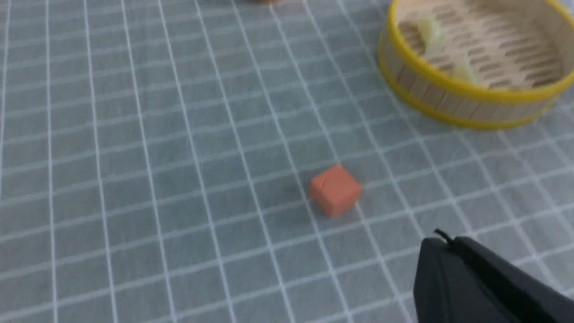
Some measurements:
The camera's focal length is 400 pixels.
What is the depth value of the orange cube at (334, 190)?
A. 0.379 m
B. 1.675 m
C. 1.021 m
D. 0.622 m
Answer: A
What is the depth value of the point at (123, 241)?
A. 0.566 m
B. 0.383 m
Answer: B
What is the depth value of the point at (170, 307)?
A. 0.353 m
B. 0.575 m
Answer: A
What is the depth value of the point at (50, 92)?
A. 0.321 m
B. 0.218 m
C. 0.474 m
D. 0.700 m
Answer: C
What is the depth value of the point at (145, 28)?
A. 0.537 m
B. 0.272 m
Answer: A
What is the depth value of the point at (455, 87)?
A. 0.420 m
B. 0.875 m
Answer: A
